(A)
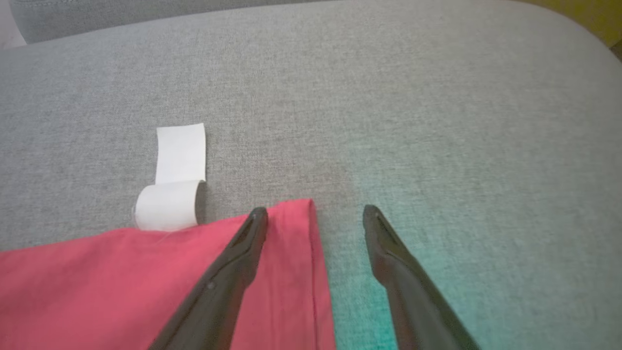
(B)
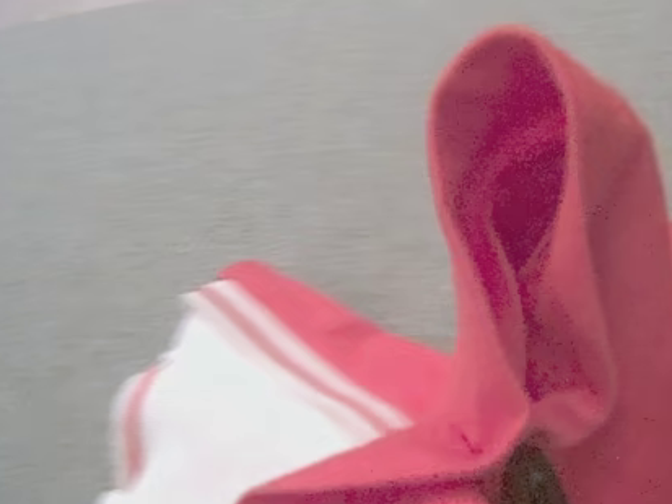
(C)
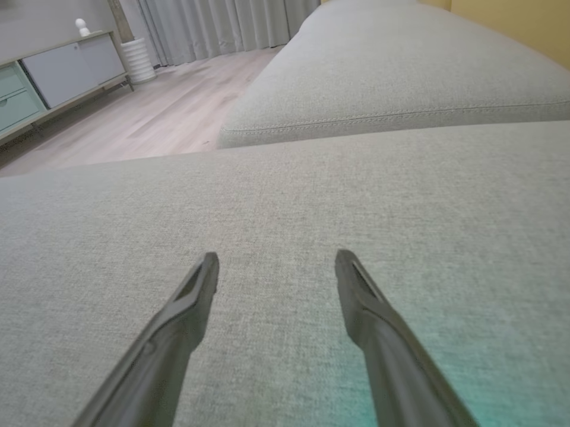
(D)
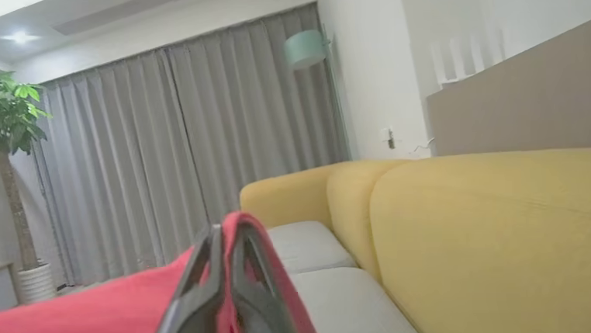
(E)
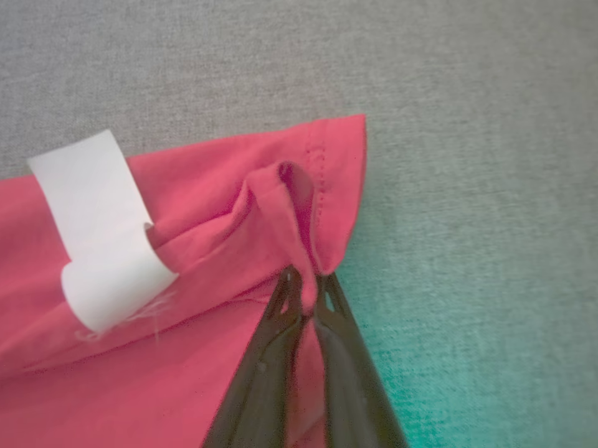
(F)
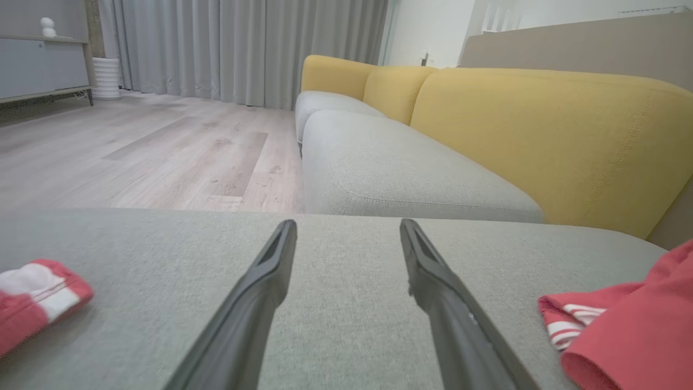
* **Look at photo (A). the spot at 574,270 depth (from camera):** 4.4 inches
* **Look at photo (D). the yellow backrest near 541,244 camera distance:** 18.8 inches
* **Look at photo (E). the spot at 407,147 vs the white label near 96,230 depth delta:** 1.1 inches
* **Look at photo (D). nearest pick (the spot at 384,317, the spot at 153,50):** The spot at 384,317
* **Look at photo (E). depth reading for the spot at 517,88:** 5.0 inches
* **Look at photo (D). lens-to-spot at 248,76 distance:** 138.8 inches
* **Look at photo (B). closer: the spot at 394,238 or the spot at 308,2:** The spot at 394,238
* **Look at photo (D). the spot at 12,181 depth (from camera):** 111.5 inches
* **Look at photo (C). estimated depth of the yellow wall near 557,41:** 20.0 inches
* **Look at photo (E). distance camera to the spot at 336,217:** 3.6 inches
